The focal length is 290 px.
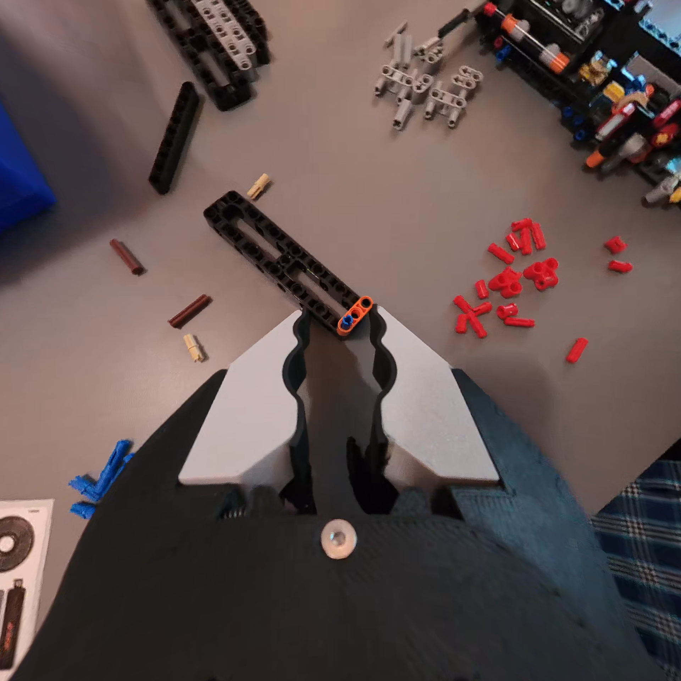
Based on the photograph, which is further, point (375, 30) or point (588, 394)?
point (375, 30)

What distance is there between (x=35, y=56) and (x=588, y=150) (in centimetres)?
35.6

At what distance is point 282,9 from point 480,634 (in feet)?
1.024

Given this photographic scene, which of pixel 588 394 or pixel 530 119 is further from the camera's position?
pixel 530 119

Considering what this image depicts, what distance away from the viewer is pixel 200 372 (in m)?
0.151

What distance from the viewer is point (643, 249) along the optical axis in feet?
0.559

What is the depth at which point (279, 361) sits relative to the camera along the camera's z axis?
97 mm

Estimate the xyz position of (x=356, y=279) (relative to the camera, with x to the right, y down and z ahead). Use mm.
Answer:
(9, -35, 163)

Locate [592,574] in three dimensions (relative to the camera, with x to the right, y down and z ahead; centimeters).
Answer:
(4.2, 3.9, 4.8)

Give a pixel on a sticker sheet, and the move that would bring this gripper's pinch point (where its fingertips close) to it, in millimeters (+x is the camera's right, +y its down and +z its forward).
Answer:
(18,552), offset (-151, 115, -18)

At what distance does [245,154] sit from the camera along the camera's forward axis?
0.174 meters

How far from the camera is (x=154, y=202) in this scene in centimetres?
16.7

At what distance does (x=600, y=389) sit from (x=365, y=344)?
0.426 feet

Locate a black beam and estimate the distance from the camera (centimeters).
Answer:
[173, 136], 16.6 centimeters

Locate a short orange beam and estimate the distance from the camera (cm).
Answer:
(355, 315), 15.1 cm

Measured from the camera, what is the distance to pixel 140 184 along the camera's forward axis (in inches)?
6.64

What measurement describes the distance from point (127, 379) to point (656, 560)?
0.275 m

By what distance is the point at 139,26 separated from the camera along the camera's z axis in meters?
0.188

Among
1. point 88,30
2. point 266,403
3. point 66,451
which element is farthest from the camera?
point 88,30

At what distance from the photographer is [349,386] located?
15.2cm
